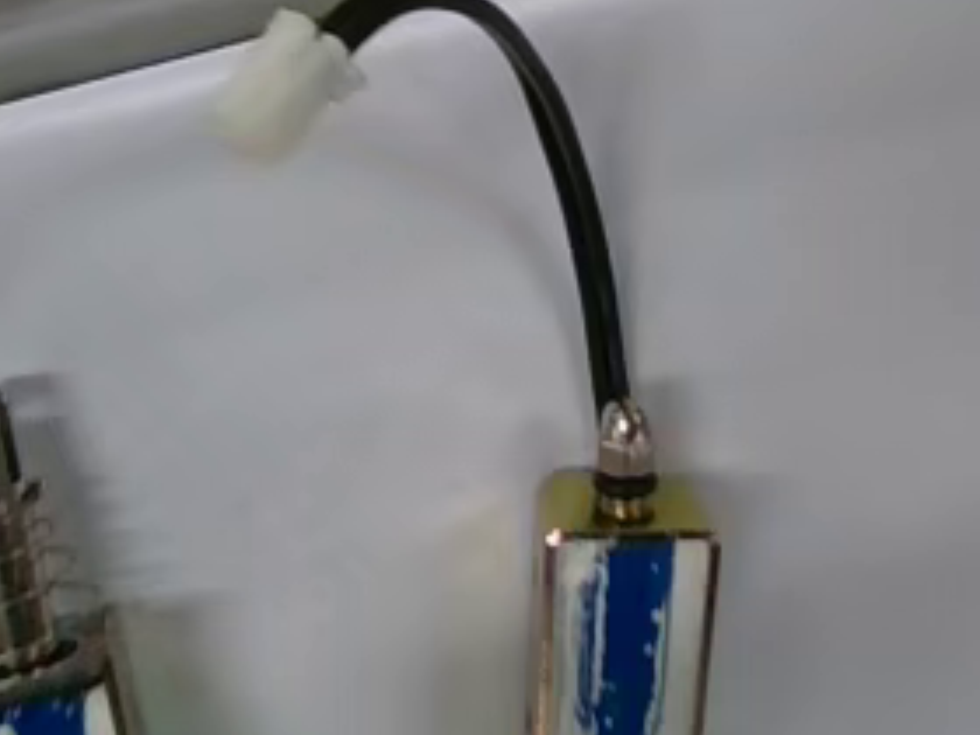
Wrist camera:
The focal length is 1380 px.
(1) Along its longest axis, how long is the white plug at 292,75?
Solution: 0.014 metres
